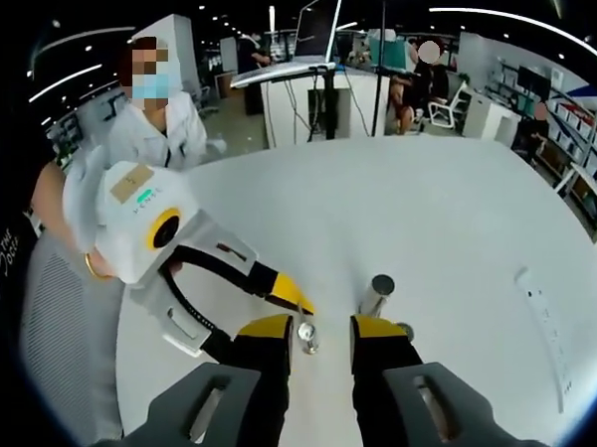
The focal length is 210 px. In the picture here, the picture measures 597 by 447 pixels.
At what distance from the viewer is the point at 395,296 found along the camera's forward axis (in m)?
0.205

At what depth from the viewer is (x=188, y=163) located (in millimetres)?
760

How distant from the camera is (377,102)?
4.807 ft

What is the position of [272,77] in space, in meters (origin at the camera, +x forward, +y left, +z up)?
(0.417, 0.068, 0.348)

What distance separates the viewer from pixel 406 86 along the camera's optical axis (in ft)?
5.157

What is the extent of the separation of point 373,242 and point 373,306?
0.364ft

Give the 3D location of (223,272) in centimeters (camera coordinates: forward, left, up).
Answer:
(15.4, 5.8, -3.8)

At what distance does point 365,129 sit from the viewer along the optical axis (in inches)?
73.19

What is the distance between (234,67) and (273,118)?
266.1cm

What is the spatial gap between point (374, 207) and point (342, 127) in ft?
6.425

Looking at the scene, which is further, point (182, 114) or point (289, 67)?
point (182, 114)

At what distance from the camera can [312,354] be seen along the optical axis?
0.569ft

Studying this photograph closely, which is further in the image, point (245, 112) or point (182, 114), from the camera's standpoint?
point (245, 112)

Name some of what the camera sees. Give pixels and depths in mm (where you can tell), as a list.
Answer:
- pinned pin (305,336): 130 mm
- power strip (541,317)

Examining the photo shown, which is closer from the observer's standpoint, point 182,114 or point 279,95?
point 182,114

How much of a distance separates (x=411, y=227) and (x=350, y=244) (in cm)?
9.6

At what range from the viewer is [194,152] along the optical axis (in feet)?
2.466

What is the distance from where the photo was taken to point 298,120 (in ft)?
5.778
